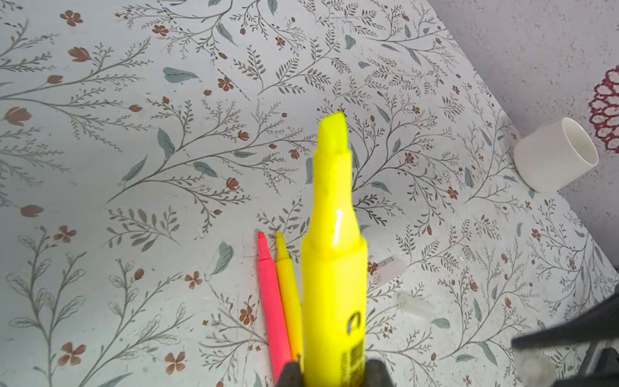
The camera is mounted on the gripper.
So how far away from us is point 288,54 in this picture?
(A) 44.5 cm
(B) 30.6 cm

A

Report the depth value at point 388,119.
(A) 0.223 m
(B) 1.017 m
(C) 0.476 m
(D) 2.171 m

C

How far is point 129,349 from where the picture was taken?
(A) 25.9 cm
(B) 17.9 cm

A

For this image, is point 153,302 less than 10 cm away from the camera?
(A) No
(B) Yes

A

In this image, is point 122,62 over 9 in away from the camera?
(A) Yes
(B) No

A

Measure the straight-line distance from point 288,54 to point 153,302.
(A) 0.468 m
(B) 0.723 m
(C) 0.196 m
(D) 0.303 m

D

